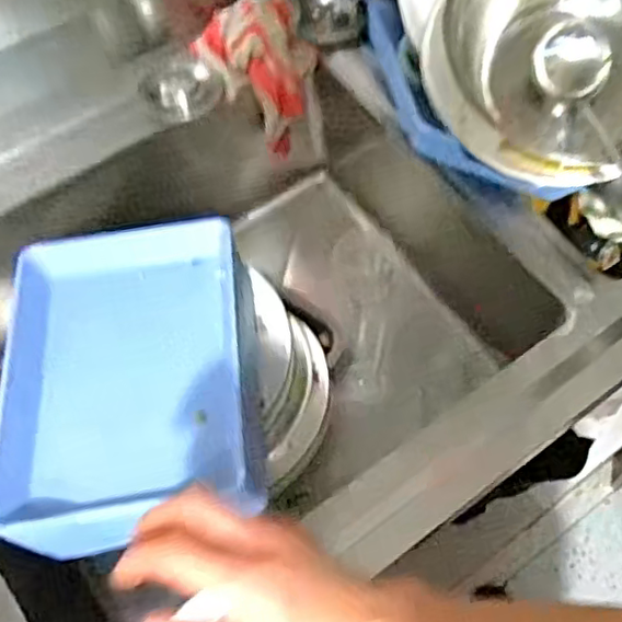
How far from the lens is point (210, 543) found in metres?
0.343

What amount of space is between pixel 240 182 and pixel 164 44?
0.554 ft

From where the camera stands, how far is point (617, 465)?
1.356 meters

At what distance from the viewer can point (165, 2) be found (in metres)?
0.782

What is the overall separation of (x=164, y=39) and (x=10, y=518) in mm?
531

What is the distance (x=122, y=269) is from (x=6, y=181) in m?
0.150

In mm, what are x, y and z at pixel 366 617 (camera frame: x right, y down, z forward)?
(30, 161, 336)

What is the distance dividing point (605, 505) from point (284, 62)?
1122 mm

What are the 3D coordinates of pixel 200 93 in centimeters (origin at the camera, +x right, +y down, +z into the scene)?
(-10.4, -21.4, 74.1)

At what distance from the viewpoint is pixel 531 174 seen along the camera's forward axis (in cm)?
62.7

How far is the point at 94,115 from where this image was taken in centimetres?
80.8

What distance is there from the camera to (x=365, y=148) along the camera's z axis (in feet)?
3.190

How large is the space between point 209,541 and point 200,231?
0.416 metres

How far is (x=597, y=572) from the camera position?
1.312m

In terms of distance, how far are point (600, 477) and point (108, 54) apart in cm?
120.5

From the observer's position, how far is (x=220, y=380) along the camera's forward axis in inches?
23.26

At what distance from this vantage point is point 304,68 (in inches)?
29.78

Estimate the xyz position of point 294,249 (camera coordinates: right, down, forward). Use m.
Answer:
(-0.015, -0.072, 0.876)
